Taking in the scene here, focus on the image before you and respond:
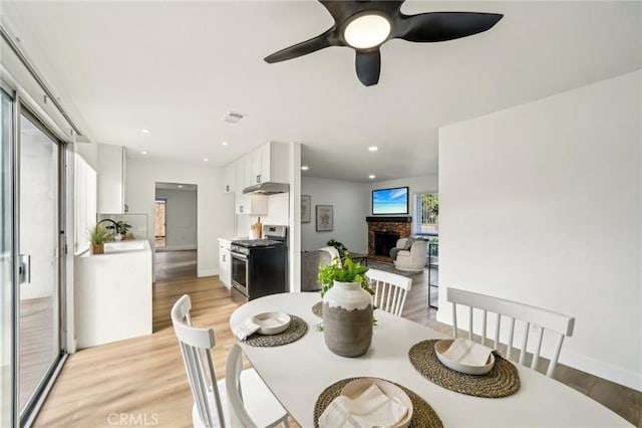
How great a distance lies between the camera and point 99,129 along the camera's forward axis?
3385 millimetres

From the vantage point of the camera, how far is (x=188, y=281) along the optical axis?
5316 mm

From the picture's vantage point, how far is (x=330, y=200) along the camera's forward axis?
329 inches

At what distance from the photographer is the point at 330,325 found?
1.16 m

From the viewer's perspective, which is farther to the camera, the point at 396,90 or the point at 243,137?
the point at 243,137

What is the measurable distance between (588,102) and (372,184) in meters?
6.75

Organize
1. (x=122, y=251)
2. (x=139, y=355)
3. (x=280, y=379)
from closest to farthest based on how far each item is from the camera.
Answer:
(x=280, y=379)
(x=139, y=355)
(x=122, y=251)

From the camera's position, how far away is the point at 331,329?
45.5 inches

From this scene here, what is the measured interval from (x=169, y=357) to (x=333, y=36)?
2.95 meters

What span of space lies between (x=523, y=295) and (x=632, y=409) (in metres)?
0.97

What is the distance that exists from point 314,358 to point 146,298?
2731 mm

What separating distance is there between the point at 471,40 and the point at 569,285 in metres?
2.23

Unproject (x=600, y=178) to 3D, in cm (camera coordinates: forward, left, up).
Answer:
(225, -232, 30)

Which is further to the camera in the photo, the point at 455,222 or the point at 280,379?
the point at 455,222

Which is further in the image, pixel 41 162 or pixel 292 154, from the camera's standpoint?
pixel 292 154

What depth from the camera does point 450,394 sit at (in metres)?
0.93

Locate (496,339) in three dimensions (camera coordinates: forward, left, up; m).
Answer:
(1.47, -0.95, -0.68)

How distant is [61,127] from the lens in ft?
7.54

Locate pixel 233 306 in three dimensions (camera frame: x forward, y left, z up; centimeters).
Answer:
(388, 125, -132)

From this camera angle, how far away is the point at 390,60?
1.89 metres

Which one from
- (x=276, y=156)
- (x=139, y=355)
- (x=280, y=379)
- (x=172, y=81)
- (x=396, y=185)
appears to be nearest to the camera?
(x=280, y=379)

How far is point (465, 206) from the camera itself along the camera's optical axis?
313 centimetres

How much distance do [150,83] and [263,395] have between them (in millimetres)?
2384
